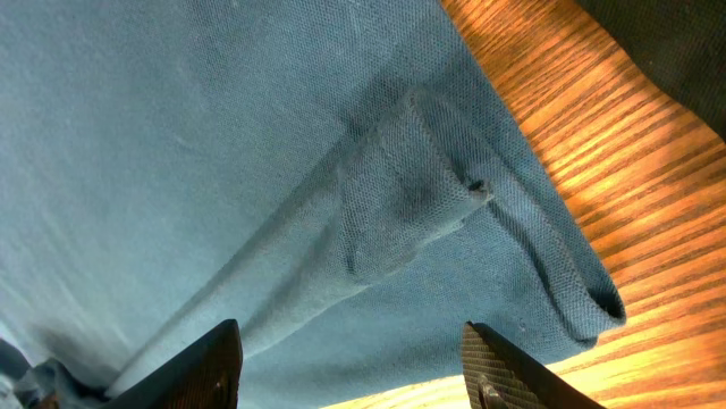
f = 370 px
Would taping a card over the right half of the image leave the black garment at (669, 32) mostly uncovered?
no

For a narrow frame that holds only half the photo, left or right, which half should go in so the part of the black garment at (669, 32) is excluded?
left

